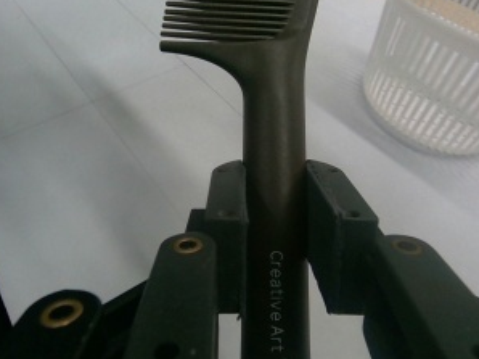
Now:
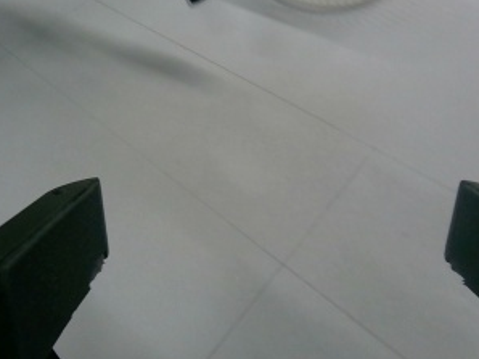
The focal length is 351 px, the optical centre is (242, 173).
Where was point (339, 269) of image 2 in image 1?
out of view
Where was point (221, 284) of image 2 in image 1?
out of view
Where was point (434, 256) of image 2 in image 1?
out of view
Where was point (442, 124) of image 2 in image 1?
out of view
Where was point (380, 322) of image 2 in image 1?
out of view
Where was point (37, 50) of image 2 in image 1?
[123, 107]
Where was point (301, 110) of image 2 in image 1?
hidden
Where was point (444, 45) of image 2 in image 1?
out of view
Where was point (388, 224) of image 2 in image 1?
out of view
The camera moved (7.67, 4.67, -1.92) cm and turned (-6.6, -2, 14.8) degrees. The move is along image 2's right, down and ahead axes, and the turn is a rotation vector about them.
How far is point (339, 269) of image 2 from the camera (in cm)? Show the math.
Match in image 1: out of view, so can't triangulate
Depth ~ 18.3 cm
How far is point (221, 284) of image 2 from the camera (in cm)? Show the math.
Match in image 1: out of view, so can't triangulate
Depth ~ 18.7 cm
